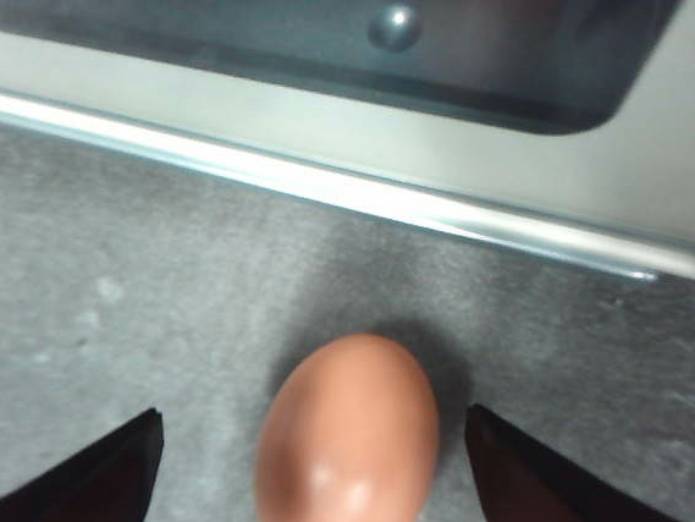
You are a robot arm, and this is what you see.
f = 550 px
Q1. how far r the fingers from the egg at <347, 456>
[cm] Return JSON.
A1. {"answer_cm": 1.0}

